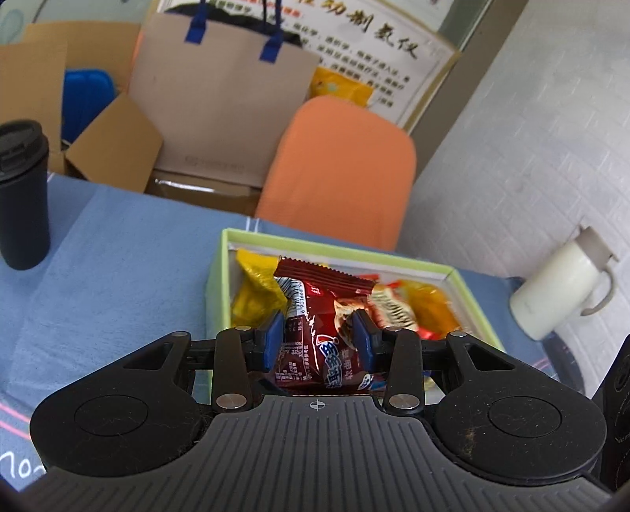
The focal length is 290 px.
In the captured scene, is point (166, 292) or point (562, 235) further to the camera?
point (562, 235)

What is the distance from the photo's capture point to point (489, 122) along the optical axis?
81.1 cm

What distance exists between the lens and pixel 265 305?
0.223 meters

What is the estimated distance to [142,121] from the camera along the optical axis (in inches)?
20.01

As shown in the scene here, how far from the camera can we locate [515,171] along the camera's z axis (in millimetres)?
710

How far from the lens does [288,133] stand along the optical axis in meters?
0.587

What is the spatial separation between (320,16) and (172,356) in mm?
932

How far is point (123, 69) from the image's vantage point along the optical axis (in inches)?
17.25

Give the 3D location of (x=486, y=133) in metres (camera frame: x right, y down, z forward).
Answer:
(0.555, -0.386, 0.822)

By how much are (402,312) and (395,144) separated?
543mm

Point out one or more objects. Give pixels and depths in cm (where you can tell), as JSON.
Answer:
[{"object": "dark red cookie packet", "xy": [319, 315]}, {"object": "orange chair", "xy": [342, 169], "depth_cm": 65.0}, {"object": "cream mug", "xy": [563, 291], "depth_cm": 43.5}, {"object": "yellow packet", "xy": [255, 288], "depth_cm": 22.5}, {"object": "light green box", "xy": [214, 283]}, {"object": "paper bag", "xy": [220, 114], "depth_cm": 60.1}]

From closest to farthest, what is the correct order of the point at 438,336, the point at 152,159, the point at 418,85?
1. the point at 438,336
2. the point at 152,159
3. the point at 418,85

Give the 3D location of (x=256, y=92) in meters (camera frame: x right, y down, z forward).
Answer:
(-0.150, -0.359, 0.600)

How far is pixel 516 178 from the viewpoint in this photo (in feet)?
2.317

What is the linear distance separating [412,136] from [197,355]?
3.623ft

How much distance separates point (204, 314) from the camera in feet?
0.845

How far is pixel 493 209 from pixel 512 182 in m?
0.102

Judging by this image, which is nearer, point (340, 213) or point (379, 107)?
point (340, 213)
